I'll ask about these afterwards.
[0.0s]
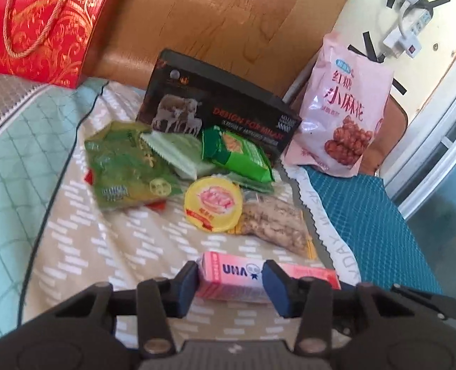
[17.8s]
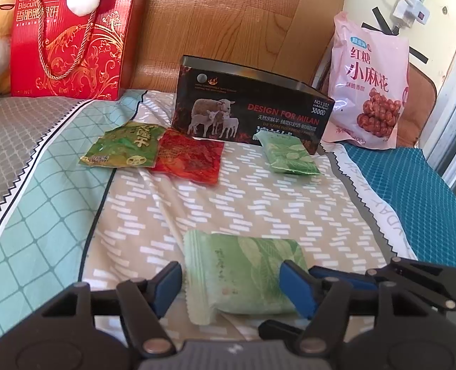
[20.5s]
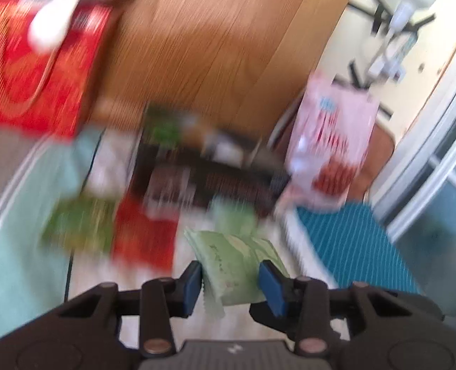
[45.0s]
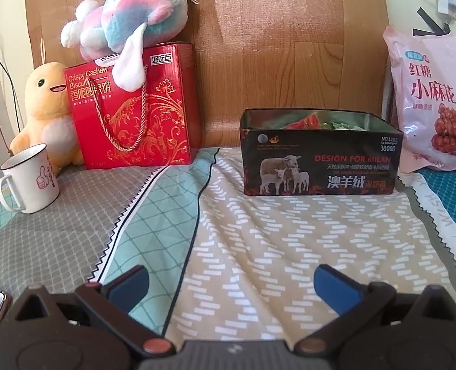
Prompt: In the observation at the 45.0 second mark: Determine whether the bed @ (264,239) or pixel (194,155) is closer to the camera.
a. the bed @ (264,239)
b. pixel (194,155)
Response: a

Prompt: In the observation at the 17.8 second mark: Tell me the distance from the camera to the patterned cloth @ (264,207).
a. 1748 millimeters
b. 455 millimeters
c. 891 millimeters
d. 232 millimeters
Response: d

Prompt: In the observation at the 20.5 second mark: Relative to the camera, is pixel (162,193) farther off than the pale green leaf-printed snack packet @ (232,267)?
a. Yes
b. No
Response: a

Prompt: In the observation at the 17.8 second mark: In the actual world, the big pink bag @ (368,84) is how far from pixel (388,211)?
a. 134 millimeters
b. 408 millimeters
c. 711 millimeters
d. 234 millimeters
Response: d

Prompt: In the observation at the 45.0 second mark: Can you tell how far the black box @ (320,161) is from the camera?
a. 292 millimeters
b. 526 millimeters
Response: a

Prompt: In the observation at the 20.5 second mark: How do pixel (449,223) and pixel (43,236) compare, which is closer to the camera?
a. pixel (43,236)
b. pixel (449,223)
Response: a

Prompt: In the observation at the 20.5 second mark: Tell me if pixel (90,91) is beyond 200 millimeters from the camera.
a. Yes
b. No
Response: a

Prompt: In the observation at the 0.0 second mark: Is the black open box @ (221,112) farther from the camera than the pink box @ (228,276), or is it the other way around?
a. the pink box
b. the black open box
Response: b

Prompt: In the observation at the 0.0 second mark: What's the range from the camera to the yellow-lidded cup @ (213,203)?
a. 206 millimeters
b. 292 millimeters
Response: a

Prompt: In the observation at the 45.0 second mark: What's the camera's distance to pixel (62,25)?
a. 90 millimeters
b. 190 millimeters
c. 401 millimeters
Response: c

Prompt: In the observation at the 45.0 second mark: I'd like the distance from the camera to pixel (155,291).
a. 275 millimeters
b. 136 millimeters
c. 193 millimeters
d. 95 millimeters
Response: c

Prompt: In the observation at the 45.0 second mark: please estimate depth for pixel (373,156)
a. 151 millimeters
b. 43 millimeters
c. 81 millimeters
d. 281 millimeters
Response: d

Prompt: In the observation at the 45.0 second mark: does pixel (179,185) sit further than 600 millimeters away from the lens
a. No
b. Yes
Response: a

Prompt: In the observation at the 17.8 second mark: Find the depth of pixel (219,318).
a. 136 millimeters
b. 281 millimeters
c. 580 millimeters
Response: a

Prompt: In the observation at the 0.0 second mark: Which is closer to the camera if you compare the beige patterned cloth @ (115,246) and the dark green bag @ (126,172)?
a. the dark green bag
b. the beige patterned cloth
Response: b

